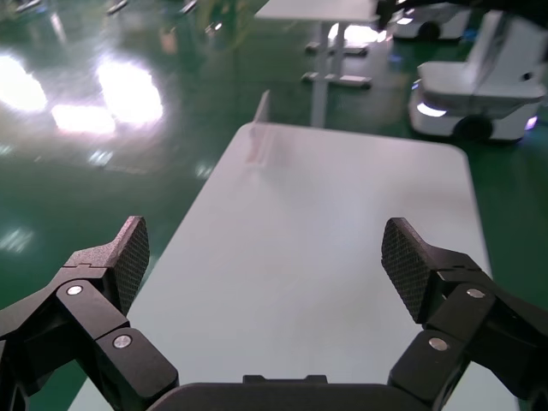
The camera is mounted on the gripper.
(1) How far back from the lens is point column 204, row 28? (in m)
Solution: I'd say 2.6 metres.
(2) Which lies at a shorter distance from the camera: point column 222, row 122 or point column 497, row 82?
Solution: The closer one is point column 497, row 82.
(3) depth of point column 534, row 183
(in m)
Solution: Maybe 1.4 metres.
